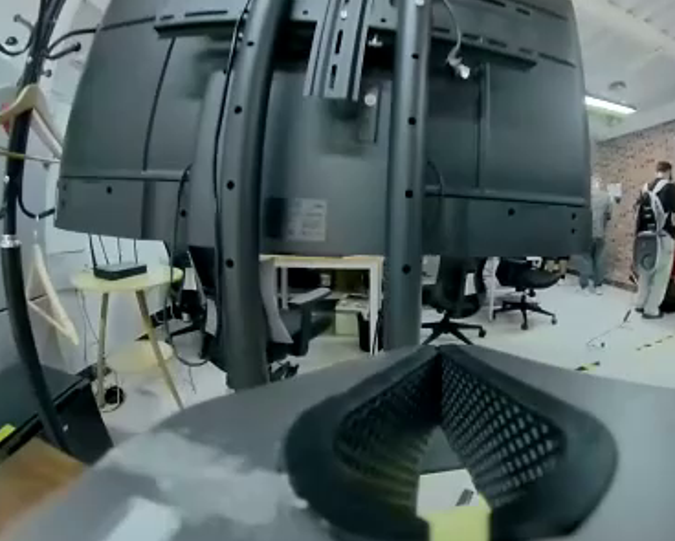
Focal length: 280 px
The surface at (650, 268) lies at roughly 5.2ft from the camera.
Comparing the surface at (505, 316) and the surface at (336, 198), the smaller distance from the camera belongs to the surface at (336, 198).
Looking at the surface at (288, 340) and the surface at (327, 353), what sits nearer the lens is the surface at (288, 340).
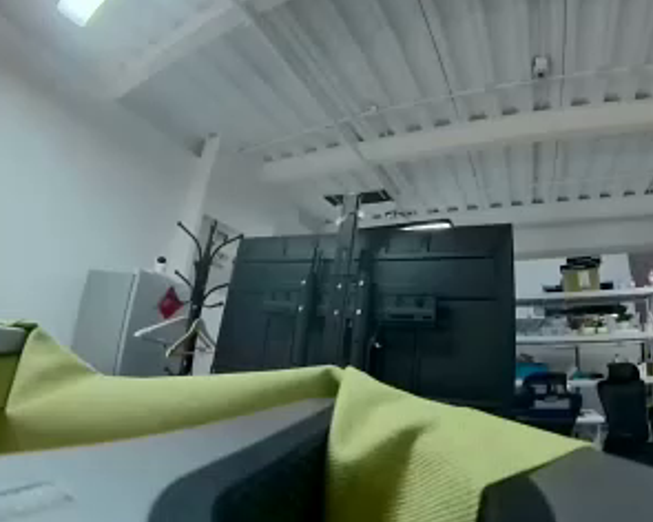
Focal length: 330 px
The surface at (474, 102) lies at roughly 6.6ft from the camera.
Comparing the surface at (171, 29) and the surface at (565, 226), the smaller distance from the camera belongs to the surface at (171, 29).
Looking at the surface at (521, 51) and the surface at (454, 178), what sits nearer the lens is the surface at (521, 51).
